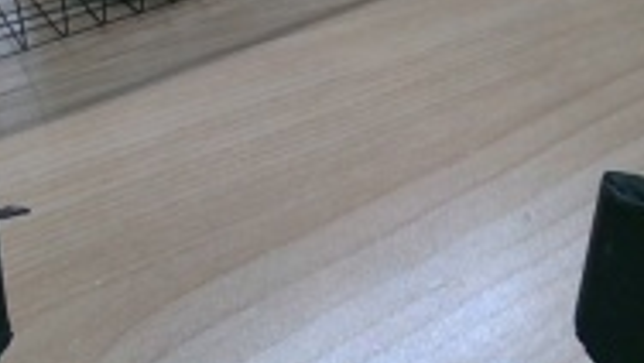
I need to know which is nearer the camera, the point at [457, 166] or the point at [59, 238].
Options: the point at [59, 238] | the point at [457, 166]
the point at [59, 238]
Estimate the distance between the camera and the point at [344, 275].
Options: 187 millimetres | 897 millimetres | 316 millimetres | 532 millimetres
187 millimetres
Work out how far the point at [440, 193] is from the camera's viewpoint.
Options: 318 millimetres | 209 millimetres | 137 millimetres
209 millimetres
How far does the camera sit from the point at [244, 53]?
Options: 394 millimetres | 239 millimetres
239 millimetres
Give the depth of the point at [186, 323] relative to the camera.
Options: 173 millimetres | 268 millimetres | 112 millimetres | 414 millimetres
173 millimetres
